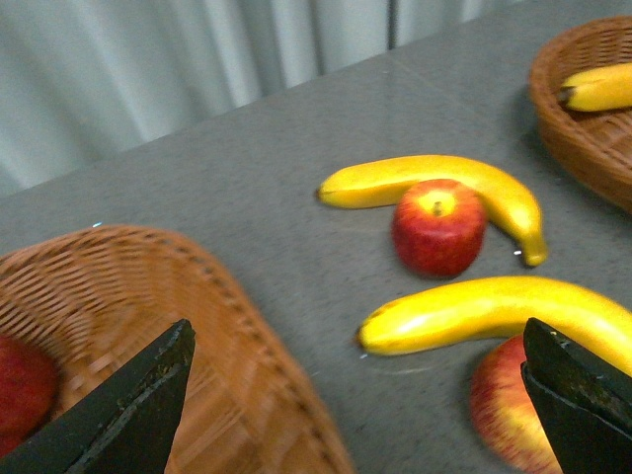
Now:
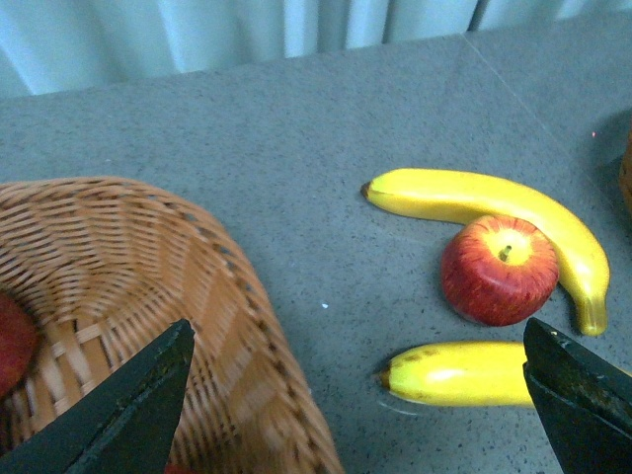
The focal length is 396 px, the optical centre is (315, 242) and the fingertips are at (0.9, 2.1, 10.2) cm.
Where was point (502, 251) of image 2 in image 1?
[433, 207]
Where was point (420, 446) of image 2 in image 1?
[405, 392]
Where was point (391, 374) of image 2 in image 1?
[363, 333]
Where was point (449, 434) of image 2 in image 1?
[429, 376]
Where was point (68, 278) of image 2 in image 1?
[77, 324]
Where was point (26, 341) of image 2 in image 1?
[46, 377]
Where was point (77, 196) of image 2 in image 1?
[72, 247]
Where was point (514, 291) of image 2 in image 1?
[448, 236]
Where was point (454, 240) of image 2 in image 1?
[395, 211]
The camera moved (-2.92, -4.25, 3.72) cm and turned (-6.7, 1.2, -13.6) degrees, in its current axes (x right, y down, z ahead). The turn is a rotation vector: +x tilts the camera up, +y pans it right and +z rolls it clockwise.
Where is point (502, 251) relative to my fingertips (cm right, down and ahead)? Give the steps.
In image 1: (433, 207)
Lens distortion: small
With the camera's turn undone = (433, 207) rotated by (6.7, -1.2, 13.6) degrees = (436, 189)
Shift in x = 436 - 502 = -66 px
Pixels from centre = 436 - 315 = 121 px
Depth = (focal length · move right - pixels from centre · move ahead) / shift = (396 · (-2.92) - 121 · 3.72) / (-66) = (-1156.32 - 450.12) / (-66) = -1606.44 / (-66) = 24.3 cm
Right of the camera = (x - centre x) · depth / focal length = (502 - 315) · 24.3 / 396 = 11.5 cm
Down from the camera = (y - centre y) · depth / focal length = (251 - 242) · 24.3 / 396 = 0.6 cm
From the fingertips = (right, down, depth) - fingertips = (11.5, 0.6, 24.3) - (0.9, 2.1, 10.2) = (10.6, -1.5, 14.1) cm
Would the fingertips close on that exact spot? no
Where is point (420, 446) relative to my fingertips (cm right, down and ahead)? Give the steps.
In image 1: (405, 392)
Lens distortion: small
With the camera's turn undone = (405, 392) rotated by (6.7, -1.2, 13.6) degrees = (362, 356)
Shift in y = 356 - 446 = -90 px
Pixels from centre = 356 - 242 = 114 px
Depth = (focal length · move down - pixels from centre · move ahead) / shift = (396 · (-4.25) - 114 · 3.72) / (-90) = (-1683 - 424.08) / (-90) = -2107.08 / (-90) = 23.4 cm
Right of the camera = (x - centre x) · depth / focal length = (420 - 315) · 23.4 / 396 = 6.2 cm
Down from the camera = (y - centre y) · depth / focal length = (446 - 242) · 23.4 / 396 = 12.1 cm
From the fingertips = (right, down, depth) - fingertips = (6.2, 12.1, 23.4) - (0.9, 2.1, 10.2) = (5.3, 10.0, 13.2) cm
Would the fingertips close on that exact spot? no
